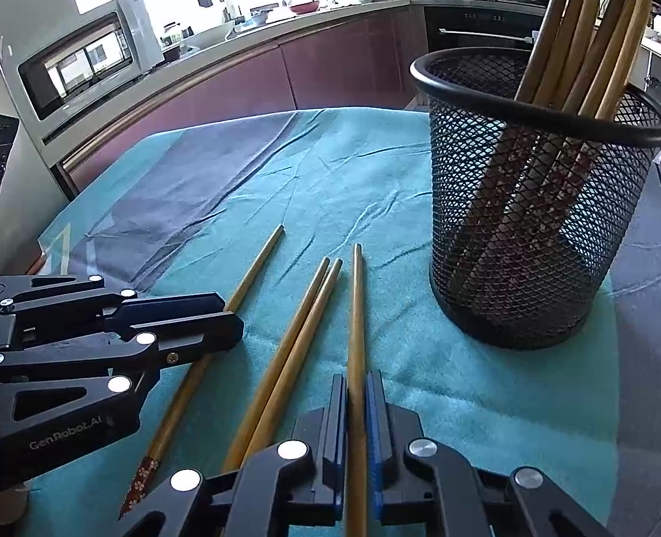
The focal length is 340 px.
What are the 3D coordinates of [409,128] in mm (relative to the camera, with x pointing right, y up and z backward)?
(62, 116, -259)

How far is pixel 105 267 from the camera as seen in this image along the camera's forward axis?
0.23 m

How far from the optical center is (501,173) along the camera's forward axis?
0.08m

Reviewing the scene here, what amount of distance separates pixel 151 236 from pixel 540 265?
25.3cm

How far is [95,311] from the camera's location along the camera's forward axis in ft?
0.43

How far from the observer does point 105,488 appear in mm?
110

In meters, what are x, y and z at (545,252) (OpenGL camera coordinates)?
(0.065, 0.006, -0.090)

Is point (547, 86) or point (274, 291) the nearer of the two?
point (547, 86)

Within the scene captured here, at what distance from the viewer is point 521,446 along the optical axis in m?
0.09

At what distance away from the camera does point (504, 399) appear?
0.11 metres

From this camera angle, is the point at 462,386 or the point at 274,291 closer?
the point at 462,386

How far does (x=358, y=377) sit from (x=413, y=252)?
0.249 ft

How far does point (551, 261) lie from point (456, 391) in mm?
59

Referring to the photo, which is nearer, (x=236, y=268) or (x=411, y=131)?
(x=236, y=268)

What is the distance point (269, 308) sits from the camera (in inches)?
6.50

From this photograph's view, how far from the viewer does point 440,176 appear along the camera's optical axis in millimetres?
109

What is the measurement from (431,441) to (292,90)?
112.0 cm
